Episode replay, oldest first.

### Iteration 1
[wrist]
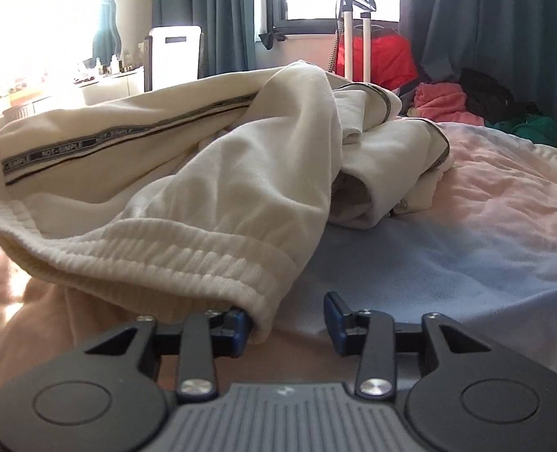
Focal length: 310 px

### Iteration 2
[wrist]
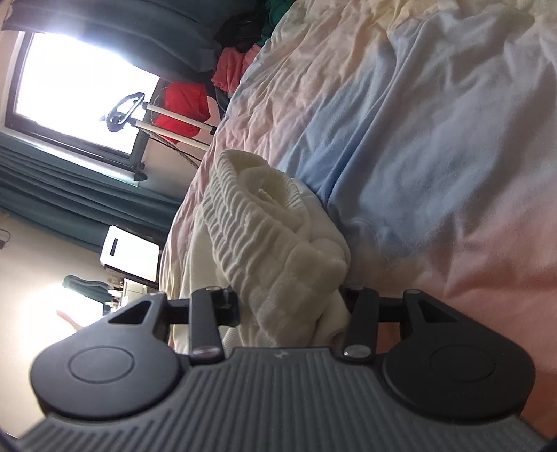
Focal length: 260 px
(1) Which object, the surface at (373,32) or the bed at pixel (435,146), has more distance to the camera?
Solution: the surface at (373,32)
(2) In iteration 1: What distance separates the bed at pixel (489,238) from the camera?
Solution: approximately 25.0 cm
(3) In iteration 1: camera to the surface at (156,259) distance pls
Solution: approximately 11.9 cm
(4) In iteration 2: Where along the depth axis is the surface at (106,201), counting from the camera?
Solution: approximately 161.0 cm
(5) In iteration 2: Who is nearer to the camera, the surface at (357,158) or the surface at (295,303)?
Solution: the surface at (295,303)
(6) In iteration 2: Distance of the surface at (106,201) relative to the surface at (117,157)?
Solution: approximately 34.2 cm
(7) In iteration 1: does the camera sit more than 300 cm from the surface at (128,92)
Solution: no
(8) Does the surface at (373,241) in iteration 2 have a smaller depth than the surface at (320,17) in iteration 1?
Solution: yes
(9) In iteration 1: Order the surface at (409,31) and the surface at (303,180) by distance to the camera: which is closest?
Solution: the surface at (303,180)
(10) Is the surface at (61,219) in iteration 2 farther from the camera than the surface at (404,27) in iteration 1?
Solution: yes
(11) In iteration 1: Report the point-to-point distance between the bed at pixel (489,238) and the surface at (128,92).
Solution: approximately 149.7 cm
